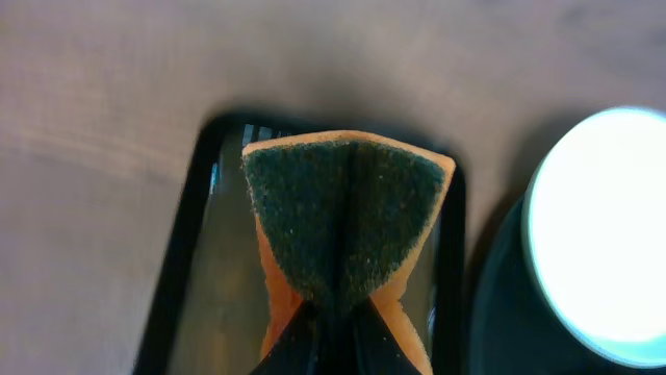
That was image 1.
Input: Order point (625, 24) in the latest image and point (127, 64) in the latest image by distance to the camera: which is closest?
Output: point (127, 64) in the latest image
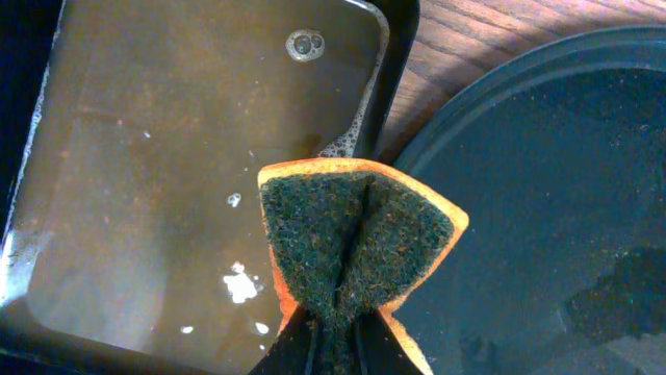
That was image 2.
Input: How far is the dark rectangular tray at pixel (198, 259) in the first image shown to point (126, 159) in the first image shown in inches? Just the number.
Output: 3.8
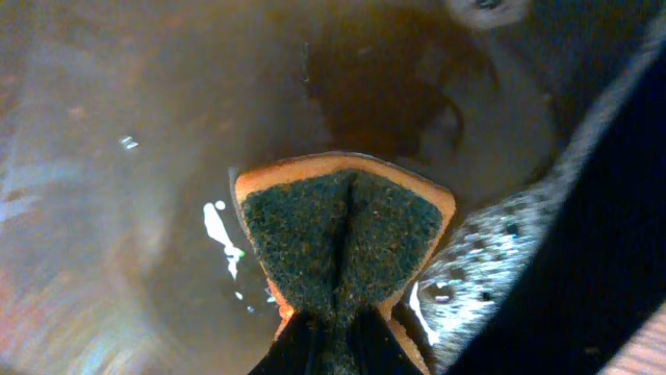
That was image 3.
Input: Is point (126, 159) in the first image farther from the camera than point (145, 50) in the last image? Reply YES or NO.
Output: YES
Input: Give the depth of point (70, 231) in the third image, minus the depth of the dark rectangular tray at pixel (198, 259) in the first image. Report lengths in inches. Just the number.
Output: -4.9
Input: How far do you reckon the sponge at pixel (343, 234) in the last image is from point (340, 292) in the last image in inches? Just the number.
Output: 0.5
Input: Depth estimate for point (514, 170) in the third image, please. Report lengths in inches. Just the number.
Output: 3.7
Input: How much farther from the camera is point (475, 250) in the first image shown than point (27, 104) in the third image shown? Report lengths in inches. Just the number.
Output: 6.6
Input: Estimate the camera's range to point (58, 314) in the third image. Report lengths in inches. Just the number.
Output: 4.7
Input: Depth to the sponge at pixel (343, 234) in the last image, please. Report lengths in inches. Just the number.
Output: 3.3
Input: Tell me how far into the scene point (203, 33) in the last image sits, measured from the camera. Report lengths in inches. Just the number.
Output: 3.4
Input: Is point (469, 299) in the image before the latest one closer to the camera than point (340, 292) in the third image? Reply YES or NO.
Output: NO
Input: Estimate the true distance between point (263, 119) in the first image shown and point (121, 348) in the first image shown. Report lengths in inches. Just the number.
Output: 7.4
